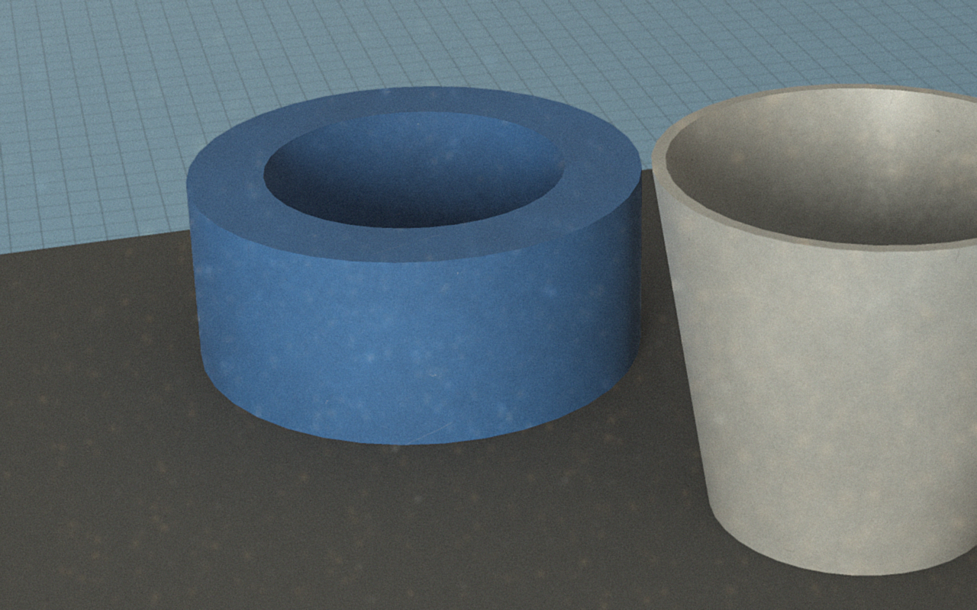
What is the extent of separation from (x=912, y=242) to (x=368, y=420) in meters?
0.134

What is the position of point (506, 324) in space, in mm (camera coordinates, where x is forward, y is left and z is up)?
(531, -4, -5)

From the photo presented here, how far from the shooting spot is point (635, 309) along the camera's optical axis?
570 mm

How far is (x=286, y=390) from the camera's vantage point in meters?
0.543

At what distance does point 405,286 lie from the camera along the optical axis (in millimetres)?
521

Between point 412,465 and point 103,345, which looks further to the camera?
point 103,345

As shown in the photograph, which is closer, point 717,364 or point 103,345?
point 717,364

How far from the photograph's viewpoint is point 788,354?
0.457m

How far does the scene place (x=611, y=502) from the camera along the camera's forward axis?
51.4 centimetres

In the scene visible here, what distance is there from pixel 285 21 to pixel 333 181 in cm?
224.0

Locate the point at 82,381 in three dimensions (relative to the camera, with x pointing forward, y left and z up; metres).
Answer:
(0.573, 0.103, -0.019)

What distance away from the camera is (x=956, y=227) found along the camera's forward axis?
0.514 m

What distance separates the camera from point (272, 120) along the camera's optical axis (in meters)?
0.601

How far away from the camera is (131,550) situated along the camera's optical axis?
0.500m

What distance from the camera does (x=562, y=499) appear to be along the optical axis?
1.692 feet

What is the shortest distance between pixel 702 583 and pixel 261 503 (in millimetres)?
104

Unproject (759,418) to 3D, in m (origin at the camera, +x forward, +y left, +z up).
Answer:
(0.471, -0.056, -0.024)

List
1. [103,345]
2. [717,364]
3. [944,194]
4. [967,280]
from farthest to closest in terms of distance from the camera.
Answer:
[103,345] → [944,194] → [717,364] → [967,280]

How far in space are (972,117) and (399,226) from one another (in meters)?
0.175

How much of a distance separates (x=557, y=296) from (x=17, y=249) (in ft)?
5.732

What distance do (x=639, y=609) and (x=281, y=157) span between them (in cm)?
17.3

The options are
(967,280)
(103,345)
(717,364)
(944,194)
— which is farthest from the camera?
(103,345)

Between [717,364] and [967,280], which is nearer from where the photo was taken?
[967,280]
